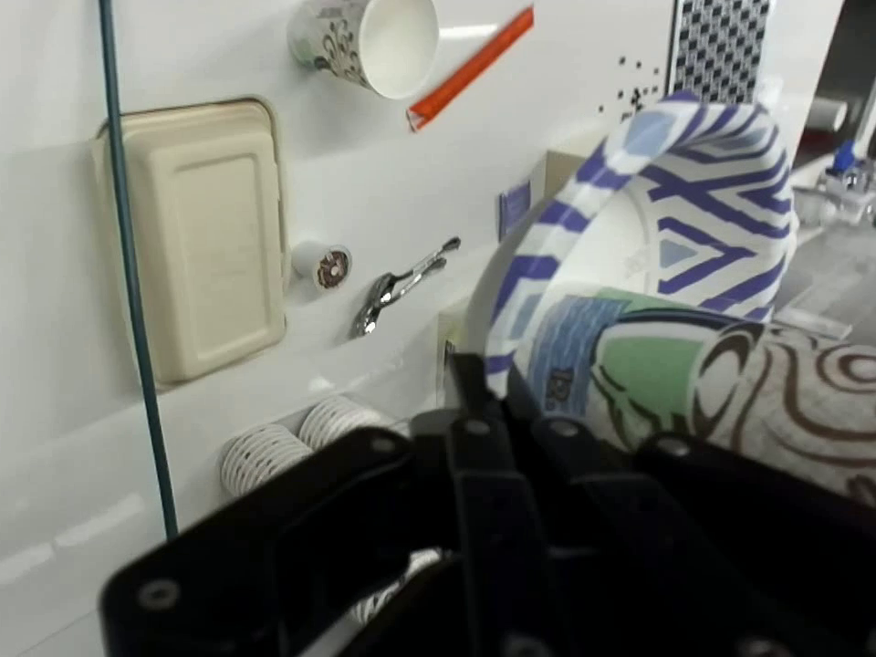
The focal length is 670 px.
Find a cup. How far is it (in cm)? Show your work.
Pixel: (365, 39)
Edge pixels: (290, 49), (435, 49)
Apparent span = 435 - 290 = 145 px
Actual span: about 12.6 cm
Distance from the camera = focal length * actual span / apparent span = 670 * 12.6 / 145 = 58.2 cm
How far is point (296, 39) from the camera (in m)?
0.578
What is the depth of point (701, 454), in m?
0.117
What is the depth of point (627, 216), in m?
0.221
